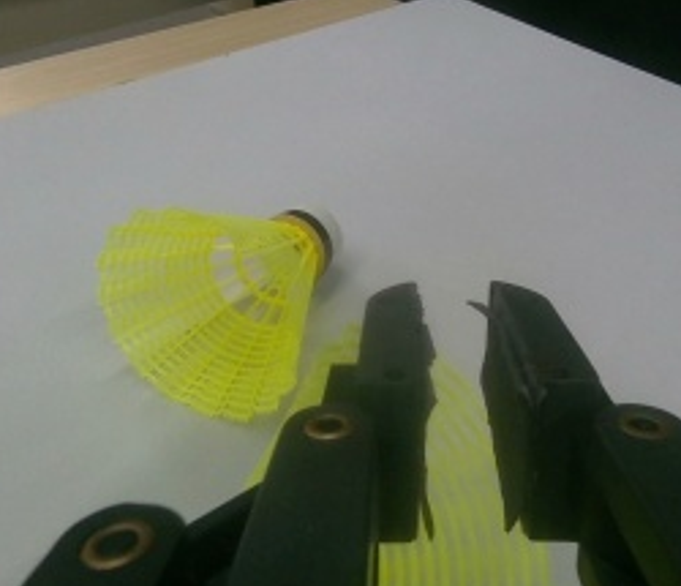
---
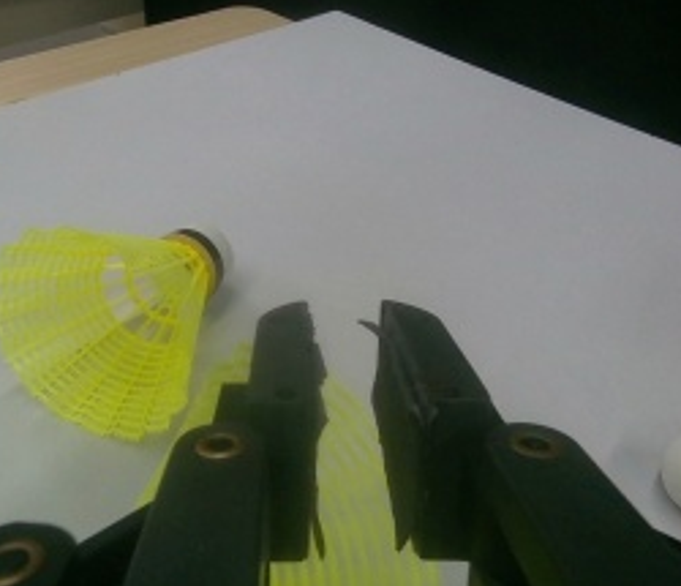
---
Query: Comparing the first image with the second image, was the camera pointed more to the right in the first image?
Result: No
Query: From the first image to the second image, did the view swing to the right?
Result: Yes
